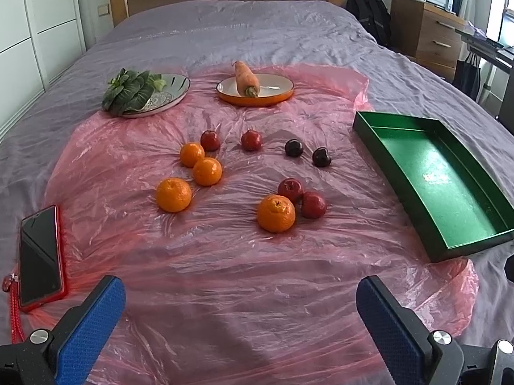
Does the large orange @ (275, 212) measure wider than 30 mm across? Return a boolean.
true
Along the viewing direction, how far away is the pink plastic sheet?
234 mm
